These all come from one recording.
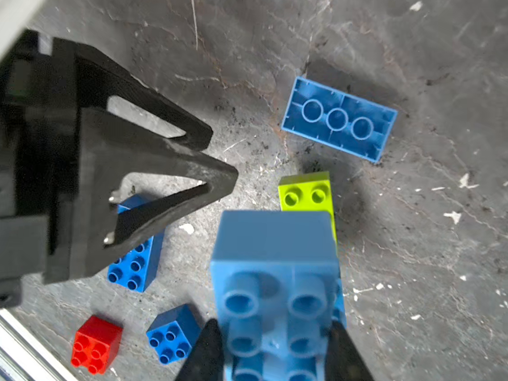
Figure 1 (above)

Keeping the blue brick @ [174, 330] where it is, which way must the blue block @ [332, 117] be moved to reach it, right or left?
left
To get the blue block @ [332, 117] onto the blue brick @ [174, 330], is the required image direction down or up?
down
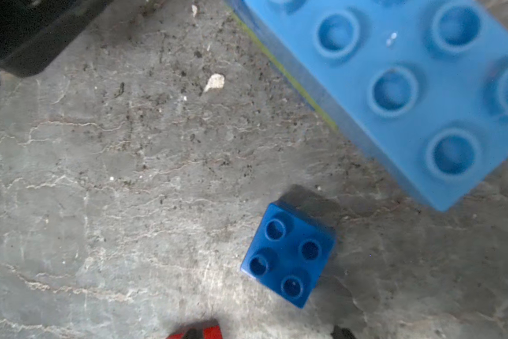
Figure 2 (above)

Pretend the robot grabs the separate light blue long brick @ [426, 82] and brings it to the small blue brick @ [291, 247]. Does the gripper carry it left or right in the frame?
left
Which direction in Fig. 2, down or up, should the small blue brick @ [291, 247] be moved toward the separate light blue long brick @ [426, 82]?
up
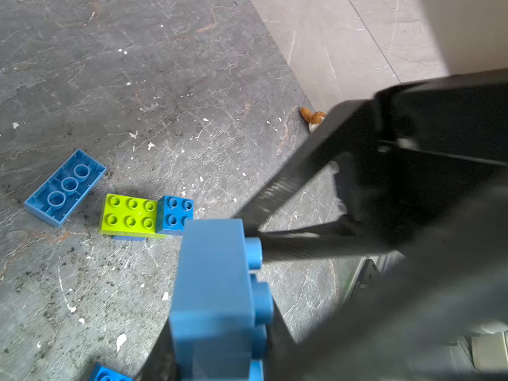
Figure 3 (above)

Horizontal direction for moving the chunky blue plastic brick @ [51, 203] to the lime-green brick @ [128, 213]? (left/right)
right
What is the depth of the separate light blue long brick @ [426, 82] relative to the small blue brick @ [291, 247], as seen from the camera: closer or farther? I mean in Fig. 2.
closer
